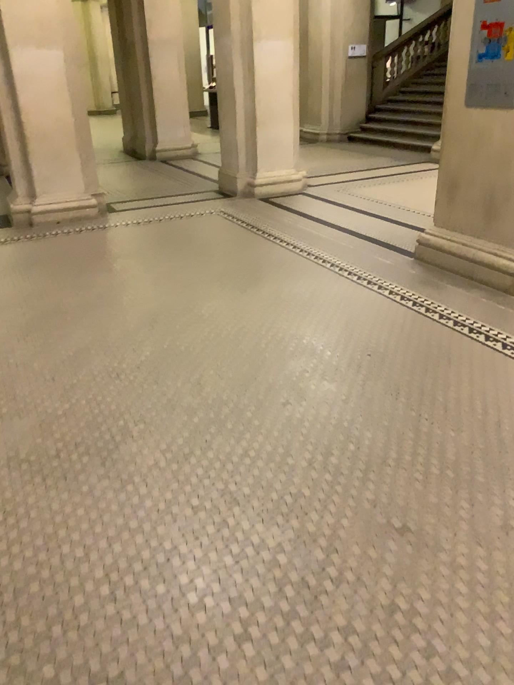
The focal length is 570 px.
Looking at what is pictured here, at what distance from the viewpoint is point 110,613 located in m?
1.71

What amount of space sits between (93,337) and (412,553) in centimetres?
234

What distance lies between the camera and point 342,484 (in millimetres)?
2207

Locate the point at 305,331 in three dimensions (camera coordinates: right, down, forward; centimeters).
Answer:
(30, -2, 350)

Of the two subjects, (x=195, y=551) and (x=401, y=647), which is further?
(x=195, y=551)

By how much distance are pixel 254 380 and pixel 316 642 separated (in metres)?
1.51

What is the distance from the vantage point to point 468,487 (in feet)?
7.11

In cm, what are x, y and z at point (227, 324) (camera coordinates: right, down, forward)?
(-18, -7, 364)

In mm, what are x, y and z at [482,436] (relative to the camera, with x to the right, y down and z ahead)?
(974, 436, 2457)

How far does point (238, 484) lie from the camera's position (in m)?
2.22

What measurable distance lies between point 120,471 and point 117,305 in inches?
74.2

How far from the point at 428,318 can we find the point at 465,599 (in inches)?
86.5

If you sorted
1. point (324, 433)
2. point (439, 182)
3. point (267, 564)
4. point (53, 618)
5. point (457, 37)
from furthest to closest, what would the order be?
point (439, 182), point (457, 37), point (324, 433), point (267, 564), point (53, 618)

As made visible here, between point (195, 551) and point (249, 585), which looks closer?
point (249, 585)

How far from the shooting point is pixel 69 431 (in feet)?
8.54

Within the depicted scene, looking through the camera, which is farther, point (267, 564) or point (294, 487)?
point (294, 487)

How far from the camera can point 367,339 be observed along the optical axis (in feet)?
11.1

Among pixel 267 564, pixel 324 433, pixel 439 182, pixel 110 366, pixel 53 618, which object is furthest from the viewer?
pixel 439 182

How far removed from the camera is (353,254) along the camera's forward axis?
16.0 feet

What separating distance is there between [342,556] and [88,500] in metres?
0.97

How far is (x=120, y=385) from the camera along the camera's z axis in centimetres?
296

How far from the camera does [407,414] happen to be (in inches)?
104

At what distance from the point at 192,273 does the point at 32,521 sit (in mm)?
2794
